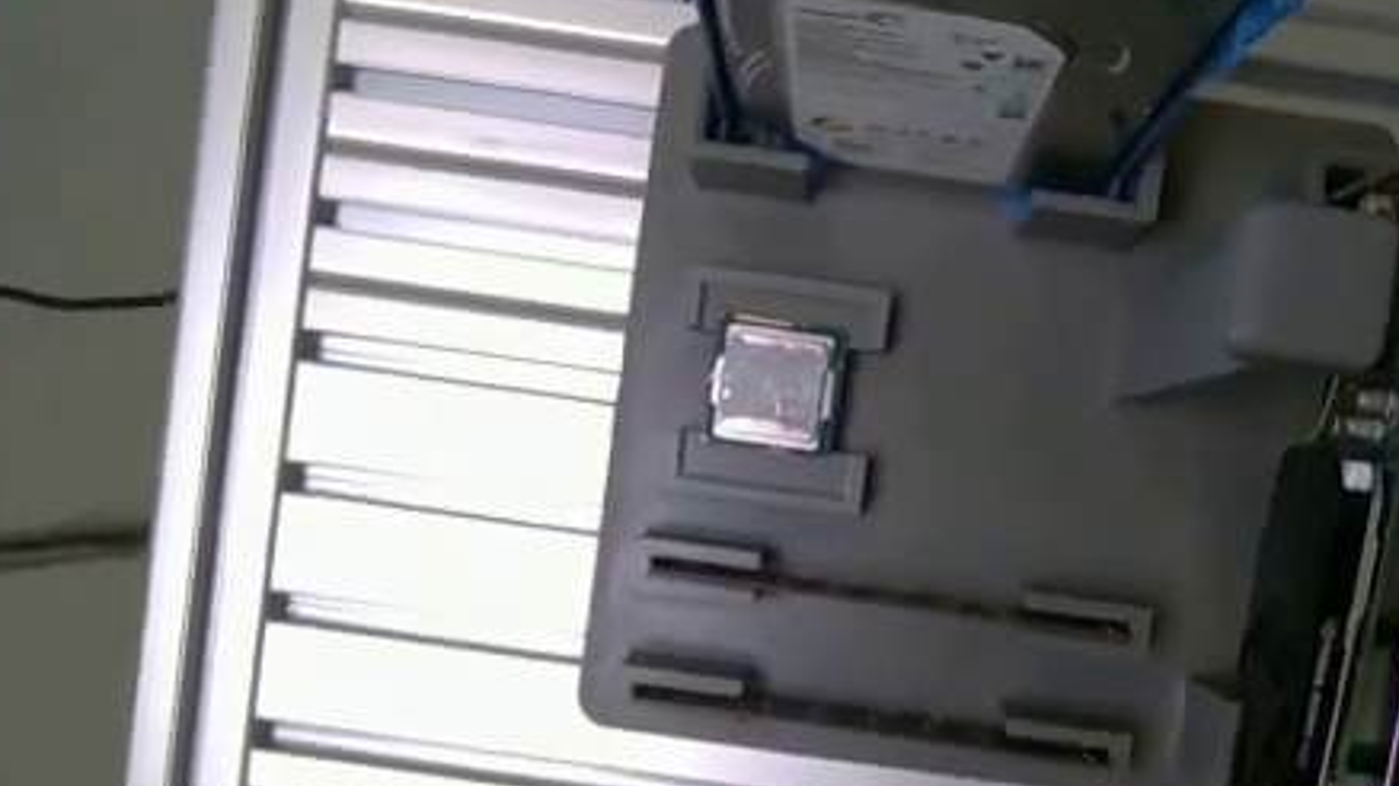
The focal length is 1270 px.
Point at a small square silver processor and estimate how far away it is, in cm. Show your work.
Location: (774, 391)
Edge pixels: (710, 377), (837, 395)
Apparent size = √((837 − 710)² + (395 − 377)²) = 128 px
True size ≈ 3.6 cm
Distance = focal length × true size ÷ apparent size = 1270 × 3.6 ÷ 128 = 35.7 cm
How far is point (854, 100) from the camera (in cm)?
29.9
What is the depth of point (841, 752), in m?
0.370
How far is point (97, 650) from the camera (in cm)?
117.9
